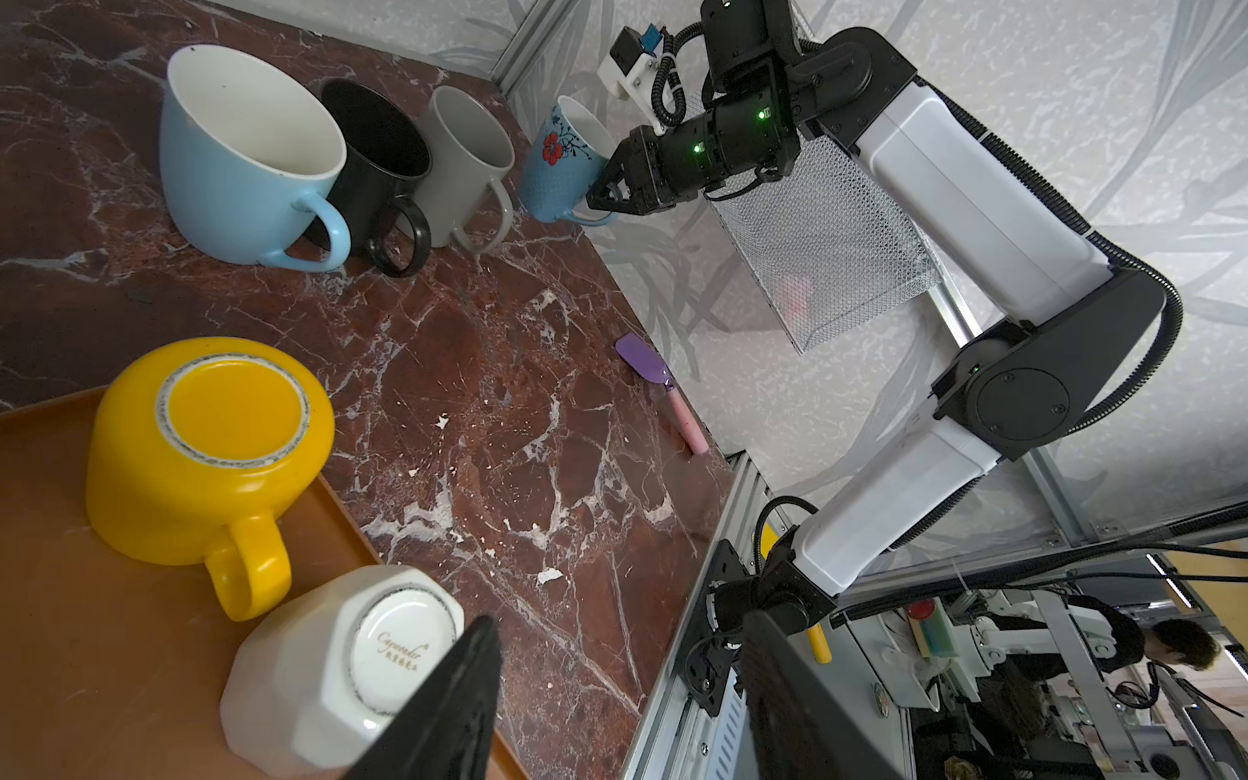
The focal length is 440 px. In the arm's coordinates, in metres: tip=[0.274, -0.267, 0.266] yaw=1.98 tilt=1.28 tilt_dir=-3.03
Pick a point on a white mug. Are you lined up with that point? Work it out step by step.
White mug: at (338, 662)
Where the gripper would land if lowered vertically: (366, 708)
Error right in the image ≈ -0.015 m
Error up in the image ≈ 0.014 m
Image right, in the arm's axes = (cos(yaw), sin(yaw)) = (cos(1.98), sin(1.98)) = (-0.398, 0.917)
Image up, in the arm's axes = (-sin(yaw), cos(yaw)) = (-0.917, -0.398)
Move = error right × image right + error up × image up = -0.015 × (-0.398, 0.917) + 0.014 × (-0.917, -0.398) = (-0.007, -0.019) m
New position = tip + move = (0.274, -0.267) + (-0.007, -0.019) = (0.267, -0.286) m
Distance to move = √((-0.007)² + (-0.019)²) = 0.02025 m
Lined up (within 0.02 m)? 0.02025 ≥ 0.02, so no
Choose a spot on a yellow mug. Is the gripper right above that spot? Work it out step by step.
Yellow mug: at (202, 459)
Where the gripper would land if lowered vertically: (366, 708)
Error right in the image ≈ -0.086 m
Error up in the image ≈ 0.073 m
Image right, in the arm's axes = (cos(yaw), sin(yaw)) = (cos(1.98), sin(1.98)) = (-0.398, 0.917)
Image up, in the arm's axes = (-sin(yaw), cos(yaw)) = (-0.917, -0.398)
Move = error right × image right + error up × image up = -0.086 × (-0.398, 0.917) + 0.073 × (-0.917, -0.398) = (-0.033, -0.108) m
New position = tip + move = (0.274, -0.267) + (-0.033, -0.108) = (0.241, -0.375) m
Distance to move = √((-0.033)² + (-0.108)²) = 0.113 m
Lined up (within 0.02 m)? 0.113 ≥ 0.02, so no
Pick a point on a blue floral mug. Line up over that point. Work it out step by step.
Blue floral mug: at (561, 161)
Where the gripper would land if lowered vertically: (366, 708)
Error right in the image ≈ 0.030 m
Error up in the image ≈ 0.433 m
Image right, in the arm's axes = (cos(yaw), sin(yaw)) = (cos(1.98), sin(1.98)) = (-0.398, 0.917)
Image up, in the arm's axes = (-sin(yaw), cos(yaw)) = (-0.917, -0.398)
Move = error right × image right + error up × image up = 0.030 × (-0.398, 0.917) + 0.433 × (-0.917, -0.398) = (-0.409, -0.145) m
New position = tip + move = (0.274, -0.267) + (-0.409, -0.145) = (-0.135, -0.412) m
Distance to move = √((-0.409)² + (-0.145)²) = 0.434 m
Already lined up (within 0.02 m)? 0.434 ≥ 0.02, so no
